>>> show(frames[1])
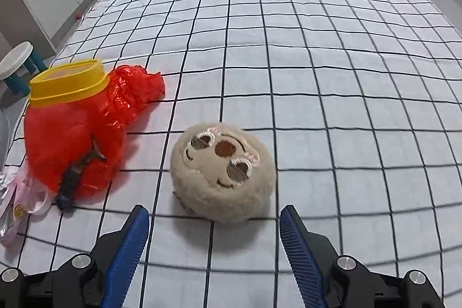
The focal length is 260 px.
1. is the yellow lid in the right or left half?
left
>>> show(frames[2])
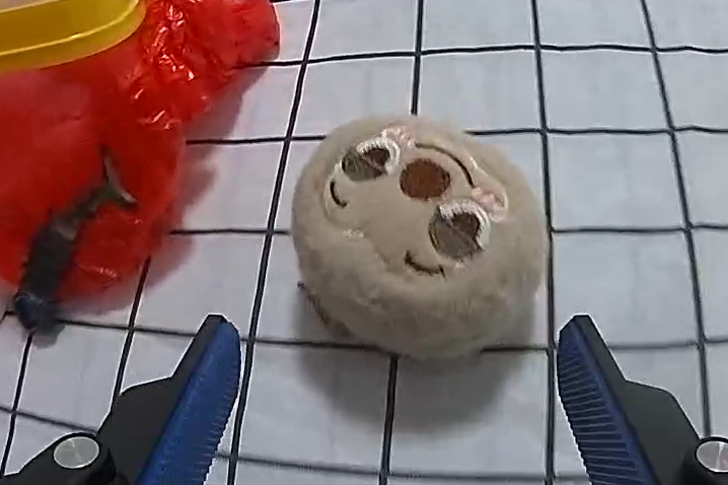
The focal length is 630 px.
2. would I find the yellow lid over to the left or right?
left
